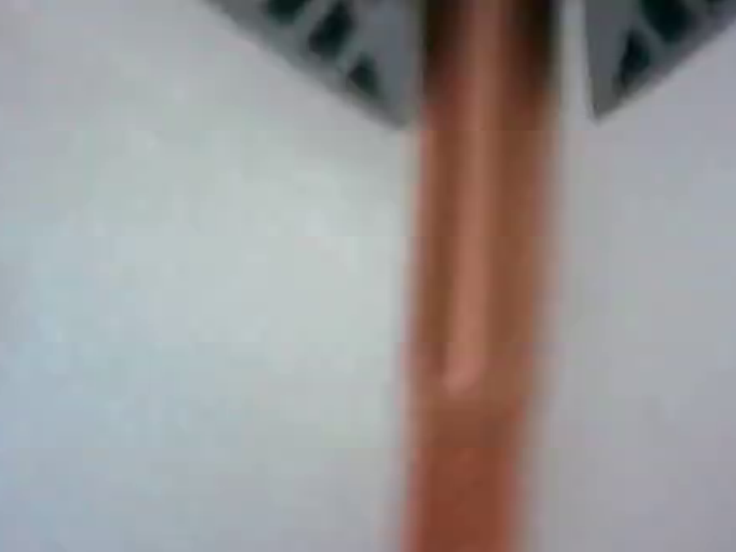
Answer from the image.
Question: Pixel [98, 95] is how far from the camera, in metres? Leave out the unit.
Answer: 0.143

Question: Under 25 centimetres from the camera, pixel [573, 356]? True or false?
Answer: true

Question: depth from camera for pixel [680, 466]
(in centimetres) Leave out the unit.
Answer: 14.4

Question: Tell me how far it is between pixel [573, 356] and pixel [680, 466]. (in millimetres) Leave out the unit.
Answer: 28

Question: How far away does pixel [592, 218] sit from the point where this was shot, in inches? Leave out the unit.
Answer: 5.2

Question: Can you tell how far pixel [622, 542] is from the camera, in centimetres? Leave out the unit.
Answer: 15.1

